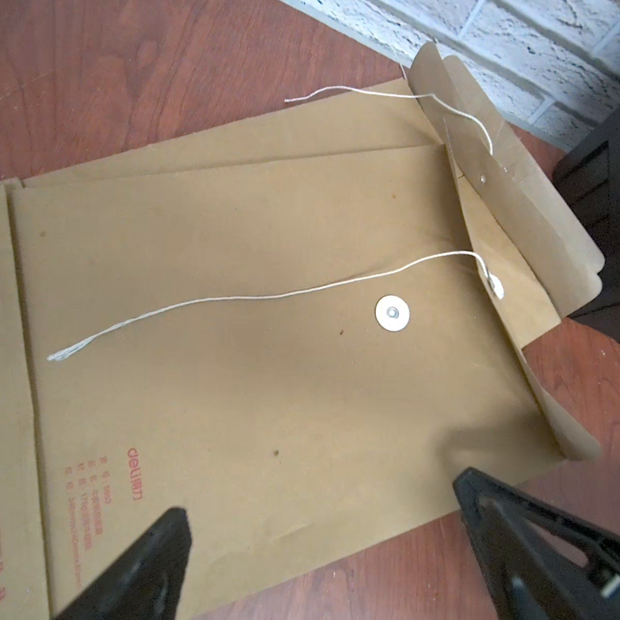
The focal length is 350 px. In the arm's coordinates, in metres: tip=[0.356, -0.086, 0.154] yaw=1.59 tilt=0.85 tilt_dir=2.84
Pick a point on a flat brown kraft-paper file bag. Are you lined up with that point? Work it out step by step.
Flat brown kraft-paper file bag: at (259, 376)
Spot straight below the gripper: (269, 479)
Gap right in the image ≈ -0.010 m
Gap up in the image ≈ 0.057 m
Image right, in the arm's axes = (cos(yaw), sin(yaw)) = (cos(1.59), sin(1.59)) = (-0.019, 1.000)
Image up, in the arm's axes = (-sin(yaw), cos(yaw)) = (-1.000, -0.019)
Move = gap right × image right + gap up × image up = -0.010 × (-0.019, 1.000) + 0.057 × (-1.000, -0.019) = (-0.057, -0.011) m
New position = tip + move = (0.356, -0.086) + (-0.057, -0.011) = (0.299, -0.097) m
Distance to move = √((-0.057)² + (-0.011)²) = 0.058 m
Lined up (within 0.02 m)? 0.058 ≥ 0.02, so no
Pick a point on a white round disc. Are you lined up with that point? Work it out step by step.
White round disc: at (392, 312)
Spot straight below the gripper: (269, 479)
Gap right in the image ≈ 0.081 m
Gap up in the image ≈ 0.103 m
Image right, in the arm's axes = (cos(yaw), sin(yaw)) = (cos(1.59), sin(1.59)) = (-0.019, 1.000)
Image up, in the arm's axes = (-sin(yaw), cos(yaw)) = (-1.000, -0.019)
Move = gap right × image right + gap up × image up = 0.081 × (-0.019, 1.000) + 0.103 × (-1.000, -0.019) = (-0.105, 0.079) m
New position = tip + move = (0.356, -0.086) + (-0.105, 0.079) = (0.251, -0.007) m
Distance to move = √((-0.105)² + 0.079²) = 0.131 m
Lined up (within 0.02 m)? 0.131 ≥ 0.02, so no
